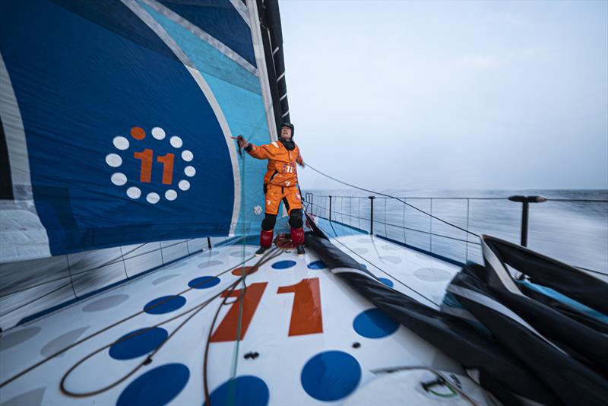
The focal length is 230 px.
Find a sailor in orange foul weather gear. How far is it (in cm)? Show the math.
Location: (280, 185)
Endpoints: (281, 125), (298, 253)
Apparent size = √((298 - 281)² + (253 - 125)²) = 129 px
Actual size ≈ 172.1 cm
Distance from the camera = focal length · actual size / apparent size = 230 · 172.1 / 129 = 306.8 cm
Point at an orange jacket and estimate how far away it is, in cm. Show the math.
Location: (278, 163)
Endpoints: (249, 144), (297, 182)
Apparent size = √((297 - 249)² + (182 - 144)²) = 61 px
Actual size ≈ 80.0 cm
Distance from the camera = focal length · actual size / apparent size = 230 · 80.0 / 61 = 301.6 cm
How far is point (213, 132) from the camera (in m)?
2.871
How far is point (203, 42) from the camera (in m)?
2.670
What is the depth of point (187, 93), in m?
2.629
